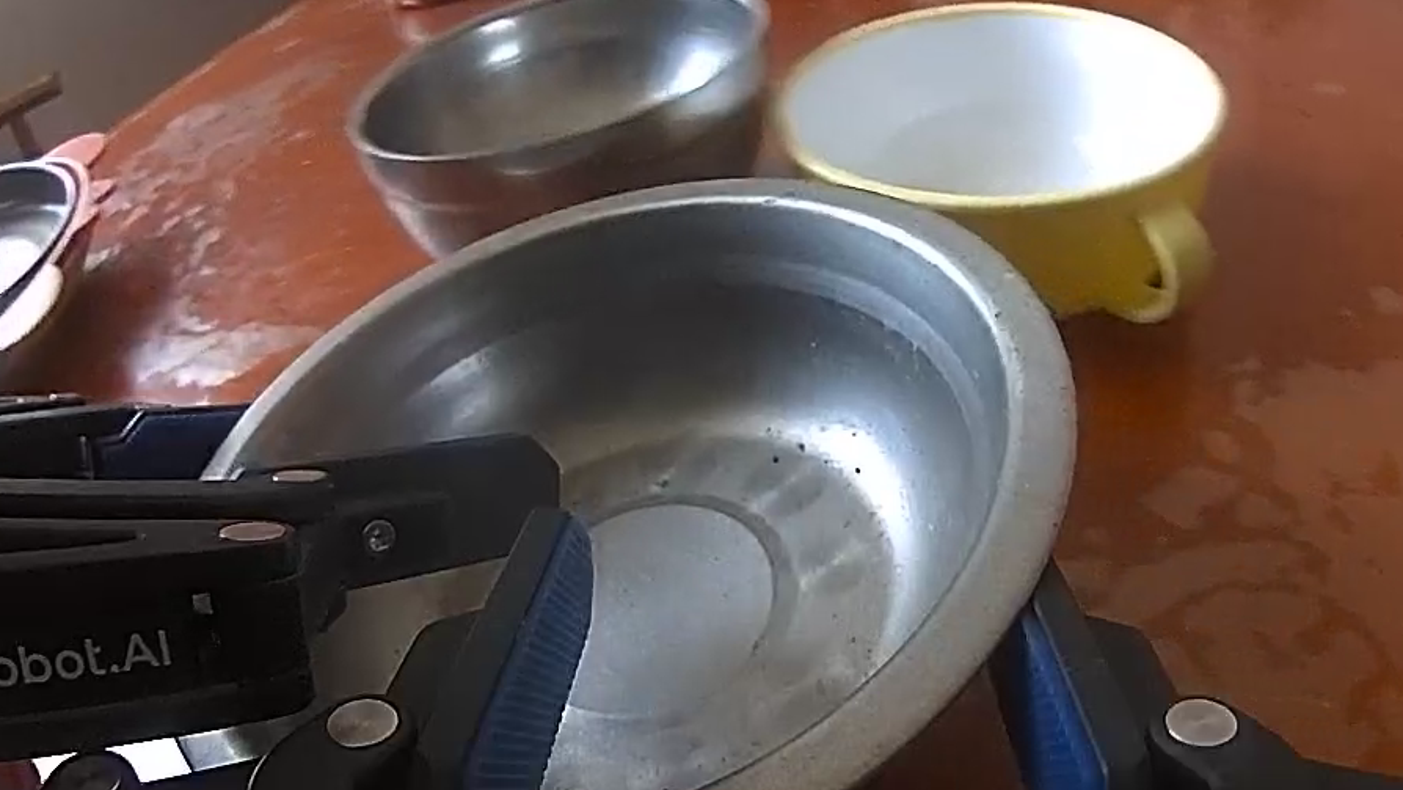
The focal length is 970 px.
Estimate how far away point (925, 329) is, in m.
0.159
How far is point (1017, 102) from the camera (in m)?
0.276
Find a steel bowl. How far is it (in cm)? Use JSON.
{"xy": [565, 98], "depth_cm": 29.1}
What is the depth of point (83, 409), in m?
0.145
